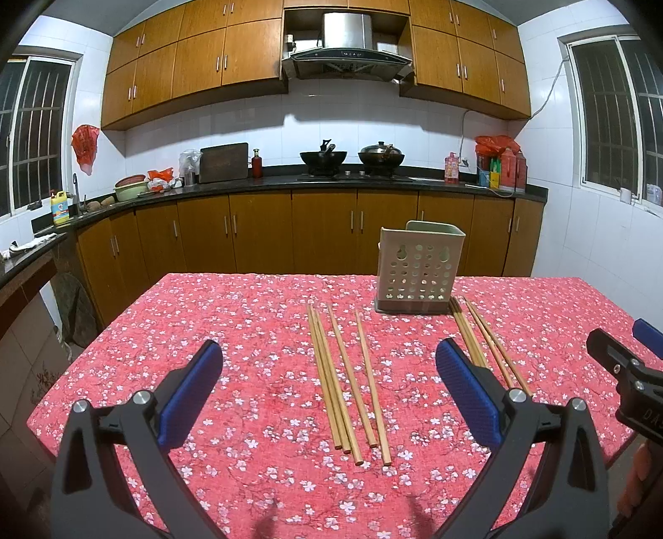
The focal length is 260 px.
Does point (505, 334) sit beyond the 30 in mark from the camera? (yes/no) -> no
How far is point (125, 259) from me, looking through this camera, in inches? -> I'd estimate 51.1 in.
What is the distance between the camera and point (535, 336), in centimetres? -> Roughly 32.6 cm.
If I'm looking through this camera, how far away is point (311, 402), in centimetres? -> I'd say 25.2 cm.
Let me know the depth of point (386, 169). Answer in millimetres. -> Roughly 1618 mm.
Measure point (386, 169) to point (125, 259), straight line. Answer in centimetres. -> 185.0 cm or so.
